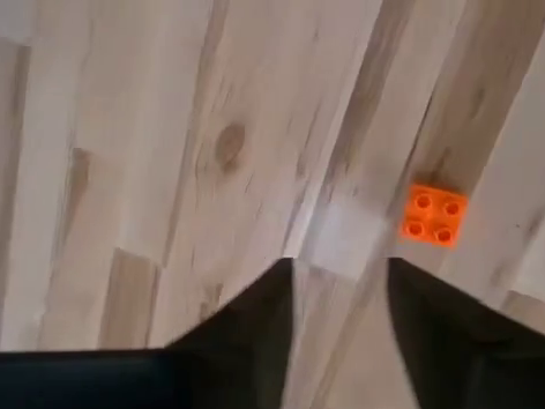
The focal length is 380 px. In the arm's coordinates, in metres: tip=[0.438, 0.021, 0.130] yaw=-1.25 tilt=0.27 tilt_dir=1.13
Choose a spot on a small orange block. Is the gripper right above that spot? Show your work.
Small orange block: at (437, 207)
Spot straight below the gripper: (368, 202)
Gap right in the image ~ 0.040 m
Gap up in the image ~ 0.001 m
Image right, in the arm's axes = (cos(yaw), sin(yaw)) = (cos(-1.25), sin(-1.25)) = (0.315, -0.949)
Image up, in the arm's axes = (-sin(yaw), cos(yaw)) = (0.949, 0.315)
Move = gap right * image right + gap up * image up = 0.040 * (0.315, -0.949) + 0.001 * (0.949, 0.315) = (0.014, -0.038) m
Goal = tip + move = (0.438, 0.021) + (0.014, -0.038) = (0.452, -0.017) m
Length of the move = sqrt(0.014**2 + (-0.038)**2) = 0.040 m
Lined up (within 0.02 m)? 0.040 >= 0.02, so no
